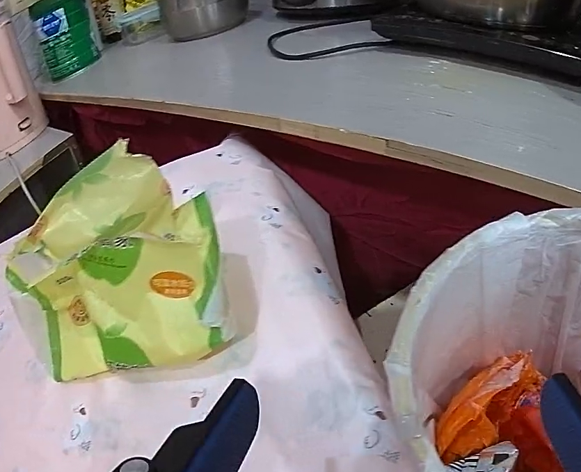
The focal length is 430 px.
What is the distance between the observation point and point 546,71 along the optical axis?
415 millimetres

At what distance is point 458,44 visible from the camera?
44.8 centimetres

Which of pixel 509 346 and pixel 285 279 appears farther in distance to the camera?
pixel 509 346

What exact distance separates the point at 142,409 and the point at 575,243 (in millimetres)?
315

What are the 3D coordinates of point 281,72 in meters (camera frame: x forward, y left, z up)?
(0.505, 0.019, 0.201)

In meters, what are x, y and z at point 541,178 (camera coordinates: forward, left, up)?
(0.276, -0.184, 0.046)

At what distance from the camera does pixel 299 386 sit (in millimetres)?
225

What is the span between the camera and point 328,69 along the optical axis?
0.488 meters

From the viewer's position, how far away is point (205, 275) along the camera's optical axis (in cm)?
21.8

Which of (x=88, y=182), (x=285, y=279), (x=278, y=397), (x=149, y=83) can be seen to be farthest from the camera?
(x=149, y=83)

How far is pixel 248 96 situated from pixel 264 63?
105 millimetres

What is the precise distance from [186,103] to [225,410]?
44.9cm

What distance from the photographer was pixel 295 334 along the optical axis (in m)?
0.251

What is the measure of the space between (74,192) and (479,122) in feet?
1.082

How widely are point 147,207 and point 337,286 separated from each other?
14.0 centimetres

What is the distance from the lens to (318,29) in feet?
2.067

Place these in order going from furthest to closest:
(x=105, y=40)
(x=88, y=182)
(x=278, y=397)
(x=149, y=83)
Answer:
(x=105, y=40), (x=149, y=83), (x=88, y=182), (x=278, y=397)

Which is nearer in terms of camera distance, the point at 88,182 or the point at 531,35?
the point at 88,182

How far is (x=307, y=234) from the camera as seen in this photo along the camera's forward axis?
1.106 ft

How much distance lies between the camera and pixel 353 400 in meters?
0.209

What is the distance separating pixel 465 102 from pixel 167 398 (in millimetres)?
364

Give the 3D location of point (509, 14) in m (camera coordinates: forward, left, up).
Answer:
(0.415, -0.244, 0.274)

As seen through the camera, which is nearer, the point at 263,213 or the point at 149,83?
the point at 263,213
